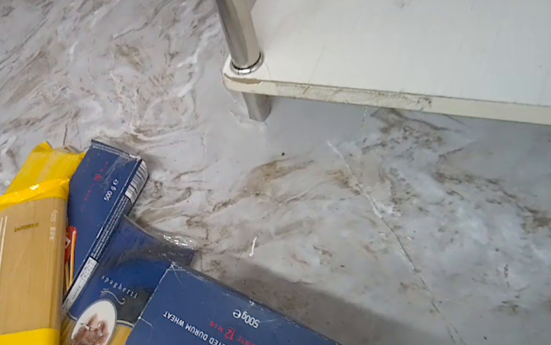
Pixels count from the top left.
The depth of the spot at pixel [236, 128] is 18.7 inches.
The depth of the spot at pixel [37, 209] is 15.4 inches.
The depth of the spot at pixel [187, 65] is 21.4 inches.
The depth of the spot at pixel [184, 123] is 19.4 inches.
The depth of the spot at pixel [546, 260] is 14.3 inches.
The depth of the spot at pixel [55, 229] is 15.0 inches.
